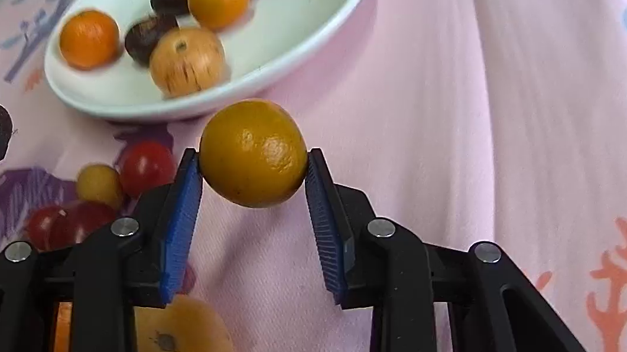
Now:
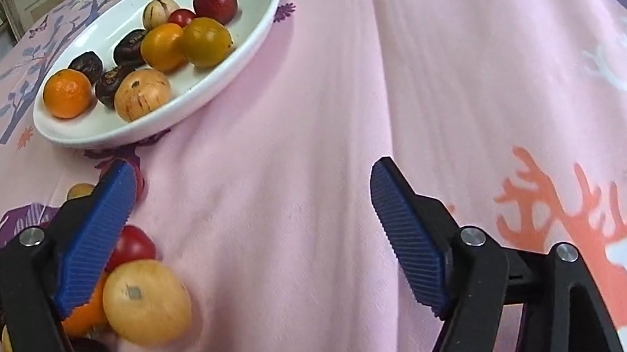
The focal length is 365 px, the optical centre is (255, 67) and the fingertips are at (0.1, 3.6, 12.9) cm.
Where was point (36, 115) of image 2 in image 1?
[48, 59]
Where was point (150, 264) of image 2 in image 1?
[189, 306]
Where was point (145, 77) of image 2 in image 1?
[193, 39]
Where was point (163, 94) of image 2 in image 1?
[215, 64]
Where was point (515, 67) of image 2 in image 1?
[624, 119]
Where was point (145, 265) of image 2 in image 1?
[182, 306]
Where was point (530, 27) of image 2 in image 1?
out of view
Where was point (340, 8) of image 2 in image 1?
out of view
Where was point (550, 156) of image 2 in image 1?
out of view
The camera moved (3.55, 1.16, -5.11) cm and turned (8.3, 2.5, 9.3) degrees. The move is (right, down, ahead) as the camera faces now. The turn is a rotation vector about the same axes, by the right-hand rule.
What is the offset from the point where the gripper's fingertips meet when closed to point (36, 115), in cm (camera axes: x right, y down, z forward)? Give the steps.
Match in image 1: (48, 59)
Lens distortion: too large to triangulate
Estimated depth ≈ 28.2 cm
Right of the camera ≈ -19.6 cm
Down from the camera ≈ 4.3 cm
From the fingertips = (right, down, depth) - fingertips = (-19.6, 4.3, 28.2) - (0.1, 3.6, 12.9) = (-19.7, 0.7, 15.3) cm
If I closed now, would that point be between the fingertips? no
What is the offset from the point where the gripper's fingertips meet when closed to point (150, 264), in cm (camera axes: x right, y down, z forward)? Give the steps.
Match in image 1: (189, 306)
Lens distortion: large, but it has little effect on this depth
Corrected for the turn = (189, 306) rotated by (-8.3, -2.5, -9.3) degrees = (213, 402)
Shift in y = 402 - 264 = 138 px
Pixels from centre = 402 - 67 = 335 px
Depth = (focal length × move down - pixels from centre × move ahead) / shift = (365 × 1.16 - 335 × (-5.11)) / 138 = (423.4 - (-1711.85)) / 138 = 2135.25 / 138 = 15.5 cm
Right of the camera ≈ -5.1 cm
Down from the camera ≈ 9.7 cm
From the fingertips = (right, down, depth) - fingertips = (-5.1, 9.7, 15.5) - (0.1, 3.6, 12.9) = (-5.2, 6.1, 2.6) cm
If I closed now, would that point be between the fingertips? no
